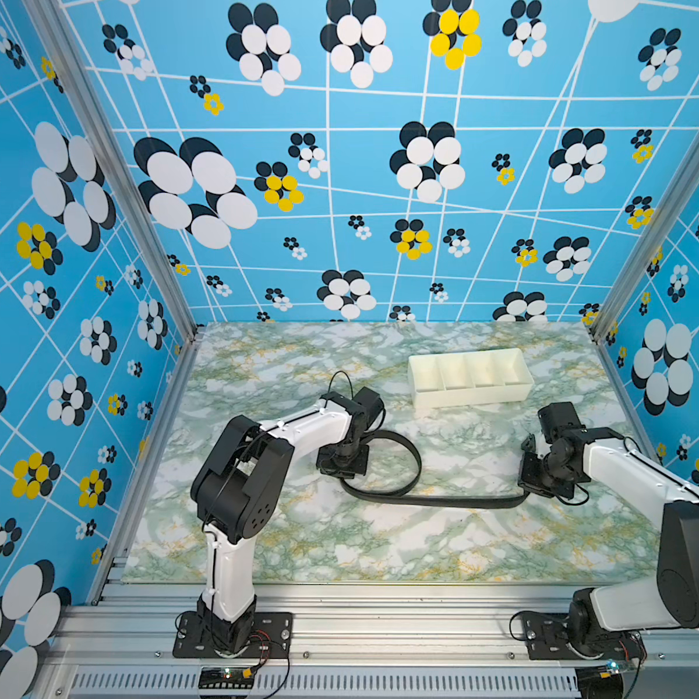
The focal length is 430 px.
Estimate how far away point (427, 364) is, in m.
1.121
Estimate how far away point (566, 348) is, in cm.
118.8
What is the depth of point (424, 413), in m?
1.058
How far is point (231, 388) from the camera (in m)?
1.103
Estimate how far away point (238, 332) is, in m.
1.233
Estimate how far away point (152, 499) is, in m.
0.922
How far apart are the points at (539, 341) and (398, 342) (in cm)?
39.6
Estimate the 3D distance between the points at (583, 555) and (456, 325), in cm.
66.8
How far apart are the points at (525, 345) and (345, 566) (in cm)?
75.2
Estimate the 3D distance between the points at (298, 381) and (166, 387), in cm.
36.6
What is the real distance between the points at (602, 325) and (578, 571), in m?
0.700
